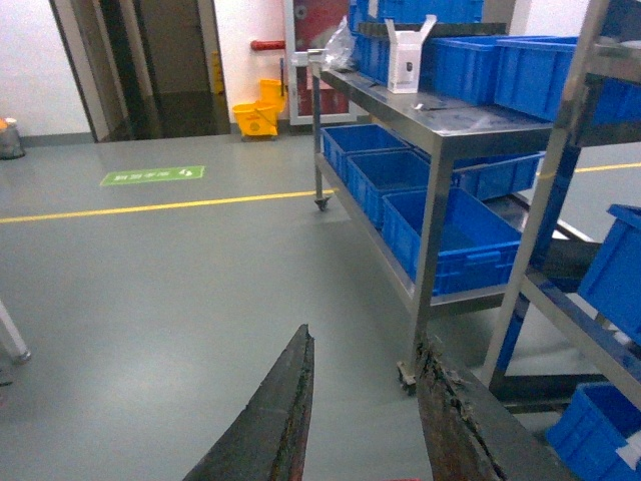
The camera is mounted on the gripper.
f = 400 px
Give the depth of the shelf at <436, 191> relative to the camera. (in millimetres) Close to 953 millimetres.
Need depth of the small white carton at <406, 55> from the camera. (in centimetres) About 135.5 centimetres.
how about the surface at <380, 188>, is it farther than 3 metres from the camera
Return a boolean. False
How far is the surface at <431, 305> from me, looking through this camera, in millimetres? I'd say 1151 millimetres.
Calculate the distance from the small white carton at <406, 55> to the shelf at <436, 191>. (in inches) roughly 26.0 inches
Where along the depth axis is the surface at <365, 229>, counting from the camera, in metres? It's 1.573 metres away.
